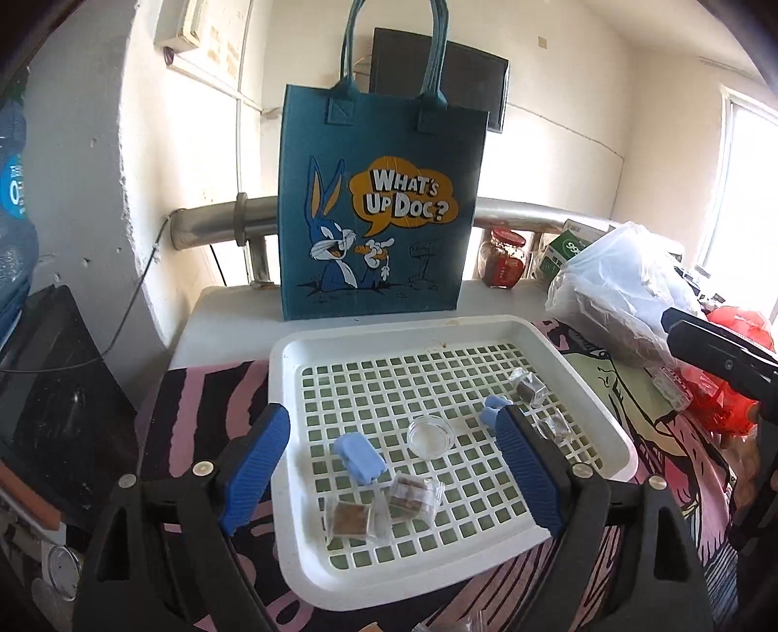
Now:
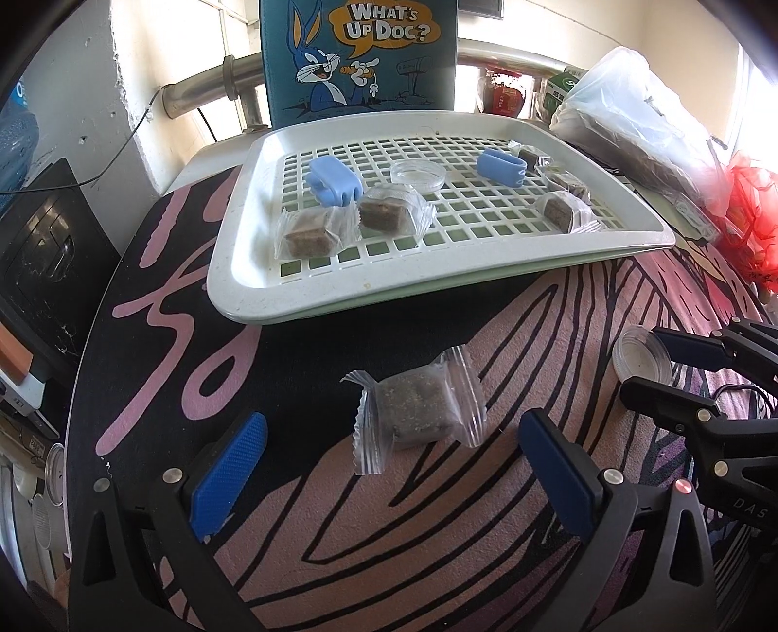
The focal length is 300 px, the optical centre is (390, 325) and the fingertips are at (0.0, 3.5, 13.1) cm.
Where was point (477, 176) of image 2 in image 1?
[479, 424]
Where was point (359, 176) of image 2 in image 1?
[378, 429]
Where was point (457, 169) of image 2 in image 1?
[462, 414]
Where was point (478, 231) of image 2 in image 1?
[476, 506]
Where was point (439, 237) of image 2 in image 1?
[446, 516]
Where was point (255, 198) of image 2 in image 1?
[292, 462]
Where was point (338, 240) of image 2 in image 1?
[375, 538]
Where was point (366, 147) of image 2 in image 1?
[380, 372]
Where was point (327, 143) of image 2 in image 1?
[341, 358]
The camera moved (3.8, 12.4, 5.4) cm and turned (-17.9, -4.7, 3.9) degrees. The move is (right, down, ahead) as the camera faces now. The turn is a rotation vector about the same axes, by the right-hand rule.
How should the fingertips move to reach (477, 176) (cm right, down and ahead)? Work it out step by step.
Same point in image 1: (479, 424)
Lens distortion: too large to triangulate
Depth by eye ≈ 21.6 cm
Right of the camera ≈ 7.1 cm
Down from the camera ≈ -12.2 cm
From the fingertips = (right, down, depth) − fingertips = (7.1, -12.2, 21.6) − (0.0, 3.5, 13.1) = (7.1, -15.7, 8.5) cm
Is that point where the fingertips would close? no
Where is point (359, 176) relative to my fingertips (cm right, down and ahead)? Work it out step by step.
Same point in image 1: (378, 429)
Lens distortion: too large to triangulate
Depth by eye ≈ 21.5 cm
Right of the camera ≈ -2.5 cm
Down from the camera ≈ -11.8 cm
From the fingertips = (right, down, depth) − fingertips = (-2.5, -11.8, 21.5) − (0.0, 3.5, 13.1) = (-2.5, -15.3, 8.4) cm
Is that point where the fingertips would close? no
